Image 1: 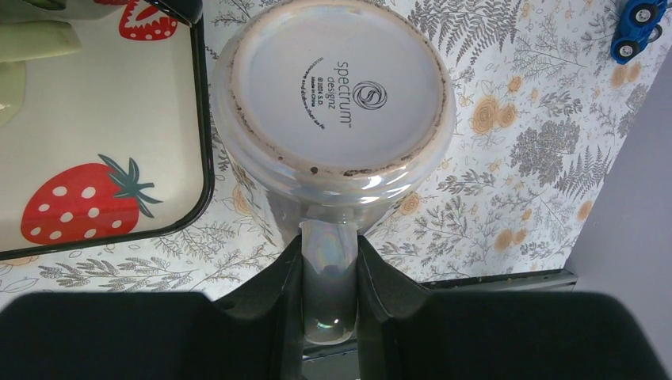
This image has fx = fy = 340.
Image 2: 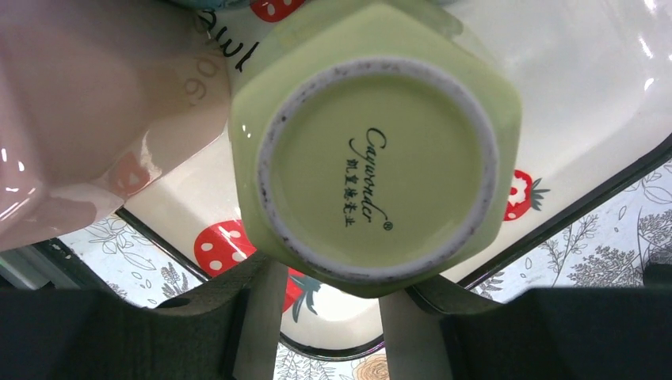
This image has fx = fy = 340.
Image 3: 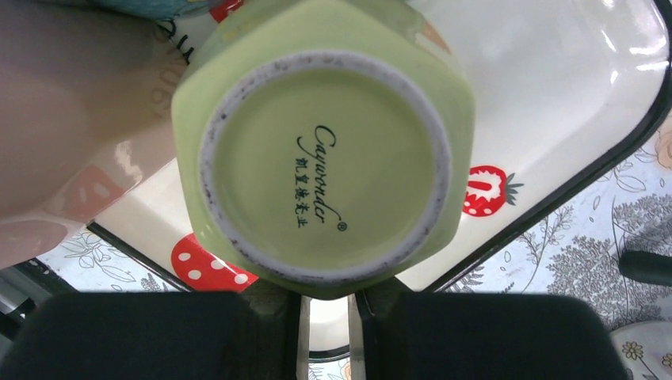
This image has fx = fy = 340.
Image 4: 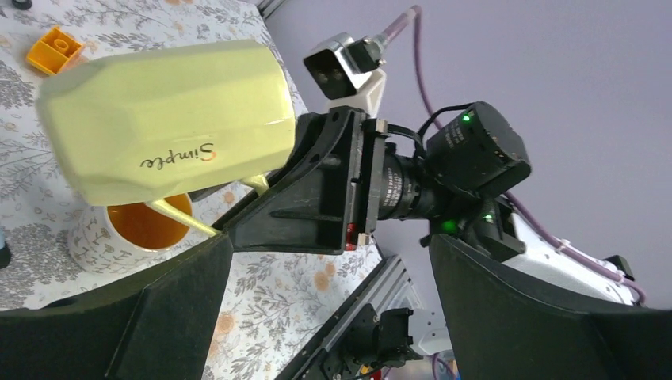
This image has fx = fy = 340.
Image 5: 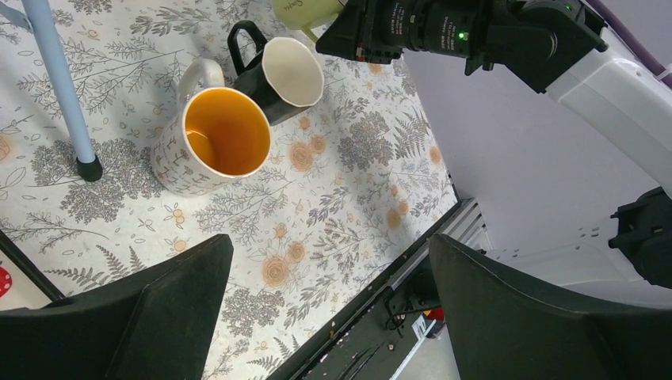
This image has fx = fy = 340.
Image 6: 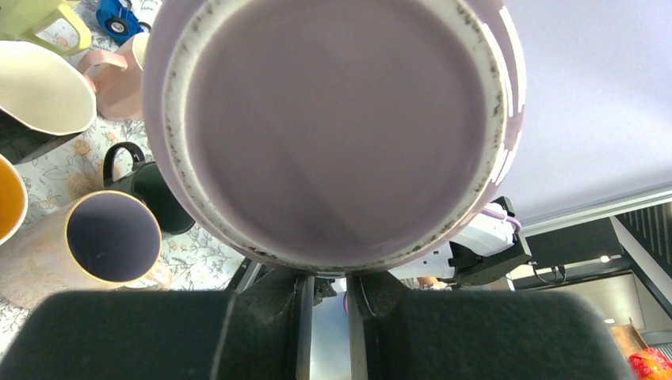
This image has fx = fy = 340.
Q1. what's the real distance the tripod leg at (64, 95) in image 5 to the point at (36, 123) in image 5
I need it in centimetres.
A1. 9.4cm.

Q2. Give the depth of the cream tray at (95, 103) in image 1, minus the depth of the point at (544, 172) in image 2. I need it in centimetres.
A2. 4.7cm.

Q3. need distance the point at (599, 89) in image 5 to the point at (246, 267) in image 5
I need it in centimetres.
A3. 40.7cm.

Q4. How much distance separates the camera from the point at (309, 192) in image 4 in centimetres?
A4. 22.9cm.

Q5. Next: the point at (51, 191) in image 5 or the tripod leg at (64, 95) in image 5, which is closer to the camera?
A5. The tripod leg at (64, 95) in image 5.

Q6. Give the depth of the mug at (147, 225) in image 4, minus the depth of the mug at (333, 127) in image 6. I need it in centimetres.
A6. 32.8cm.

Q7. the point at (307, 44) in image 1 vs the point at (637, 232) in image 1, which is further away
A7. The point at (637, 232) in image 1.

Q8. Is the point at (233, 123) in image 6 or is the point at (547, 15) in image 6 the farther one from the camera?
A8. The point at (547, 15) in image 6.

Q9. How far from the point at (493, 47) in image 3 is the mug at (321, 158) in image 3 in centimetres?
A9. 13.1cm.

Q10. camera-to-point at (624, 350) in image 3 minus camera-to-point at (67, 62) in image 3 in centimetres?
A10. 13.5cm.

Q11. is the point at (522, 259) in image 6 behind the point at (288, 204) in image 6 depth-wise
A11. Yes.

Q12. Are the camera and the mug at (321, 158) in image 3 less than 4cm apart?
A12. No.

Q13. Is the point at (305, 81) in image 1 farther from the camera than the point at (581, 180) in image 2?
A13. No.

